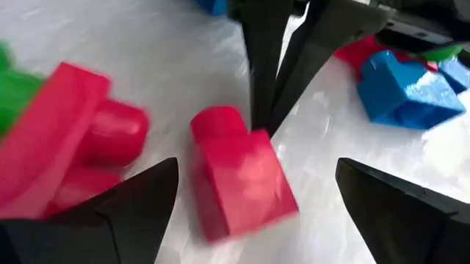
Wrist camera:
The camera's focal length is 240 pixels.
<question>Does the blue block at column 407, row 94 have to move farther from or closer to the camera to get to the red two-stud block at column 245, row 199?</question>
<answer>closer</answer>
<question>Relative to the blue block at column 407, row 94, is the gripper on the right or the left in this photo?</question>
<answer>left</answer>
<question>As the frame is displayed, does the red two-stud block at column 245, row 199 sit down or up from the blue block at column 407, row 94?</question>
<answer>down</answer>
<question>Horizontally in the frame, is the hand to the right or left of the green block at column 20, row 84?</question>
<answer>right</answer>
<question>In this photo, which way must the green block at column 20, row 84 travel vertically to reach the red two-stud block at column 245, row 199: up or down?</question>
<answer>down</answer>
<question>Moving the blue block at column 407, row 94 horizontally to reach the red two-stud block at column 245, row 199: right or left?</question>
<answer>left</answer>
